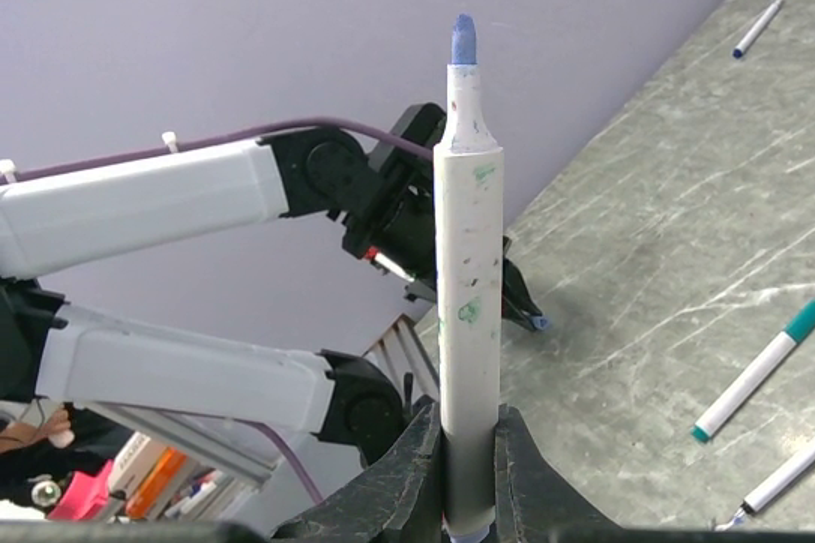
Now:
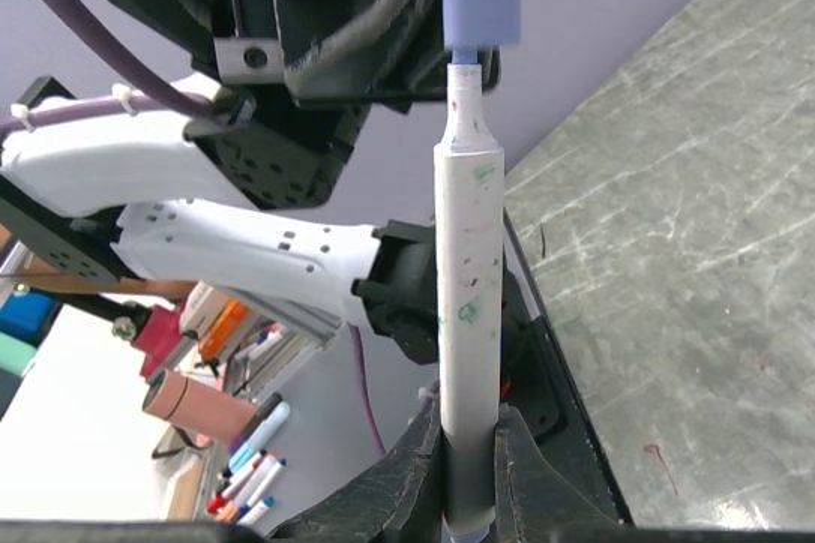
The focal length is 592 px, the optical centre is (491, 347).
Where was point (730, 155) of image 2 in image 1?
[594, 287]
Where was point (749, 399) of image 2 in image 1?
[627, 470]
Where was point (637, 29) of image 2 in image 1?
[518, 198]
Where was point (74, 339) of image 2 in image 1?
out of view
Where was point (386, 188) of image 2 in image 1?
[316, 336]
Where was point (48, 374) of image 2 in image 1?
out of view
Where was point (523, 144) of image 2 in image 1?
hidden
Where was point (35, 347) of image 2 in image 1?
out of view
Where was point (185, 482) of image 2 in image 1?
out of view
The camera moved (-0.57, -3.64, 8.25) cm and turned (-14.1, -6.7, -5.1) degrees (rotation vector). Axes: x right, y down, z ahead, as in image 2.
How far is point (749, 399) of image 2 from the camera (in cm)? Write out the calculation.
Same point in image 1: (627, 470)
Lens distortion: small
With the camera's turn undone = (627, 470) rotated by (14.1, 6.7, 5.1) degrees = (693, 339)
Parallax in y = 339 − 399 = -60 px
Pixels from centre = 339 − 347 = -8 px
Depth = (focal length × move down − pixels from centre × move ahead) / parallax = (592 × (-3.64) − (-8) × 8.25) / (-60) = (-2154.88 − (-66)) / (-60) = -2088.88 / (-60) = 34.8 cm
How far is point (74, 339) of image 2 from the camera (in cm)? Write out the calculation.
Same point in image 1: out of view, so can't triangulate
Depth by eye ≈ 246.6 cm
